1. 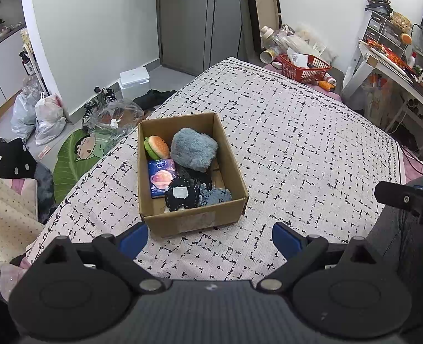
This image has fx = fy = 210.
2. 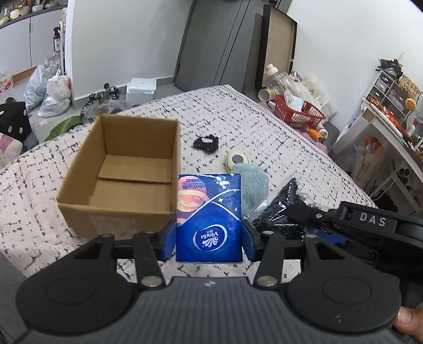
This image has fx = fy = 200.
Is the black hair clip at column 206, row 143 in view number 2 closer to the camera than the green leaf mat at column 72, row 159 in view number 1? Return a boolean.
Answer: true
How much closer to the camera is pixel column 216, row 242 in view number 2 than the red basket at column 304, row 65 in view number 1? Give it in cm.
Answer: 55.6 centimetres
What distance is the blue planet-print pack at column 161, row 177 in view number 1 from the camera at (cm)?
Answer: approx. 38.3 centimetres
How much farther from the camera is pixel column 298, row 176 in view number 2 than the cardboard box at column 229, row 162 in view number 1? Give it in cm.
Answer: 11.8 centimetres
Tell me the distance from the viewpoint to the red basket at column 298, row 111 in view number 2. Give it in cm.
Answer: approx. 68.1 centimetres
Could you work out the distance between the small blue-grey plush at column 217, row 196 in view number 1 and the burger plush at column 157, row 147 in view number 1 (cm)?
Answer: approx. 14.9 centimetres
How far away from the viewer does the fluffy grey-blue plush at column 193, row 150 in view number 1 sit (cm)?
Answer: approx. 35.9 centimetres
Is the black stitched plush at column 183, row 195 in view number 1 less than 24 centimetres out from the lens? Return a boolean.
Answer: false
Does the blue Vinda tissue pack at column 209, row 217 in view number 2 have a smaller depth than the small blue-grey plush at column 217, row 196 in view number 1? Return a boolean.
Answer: true
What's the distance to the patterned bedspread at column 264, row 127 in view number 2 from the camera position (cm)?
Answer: approx. 58.0 centimetres
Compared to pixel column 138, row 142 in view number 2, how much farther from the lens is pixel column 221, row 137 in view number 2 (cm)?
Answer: approx. 14.0 centimetres
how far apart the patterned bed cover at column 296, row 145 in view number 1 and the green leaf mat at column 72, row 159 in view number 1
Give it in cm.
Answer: approx. 111.7 centimetres
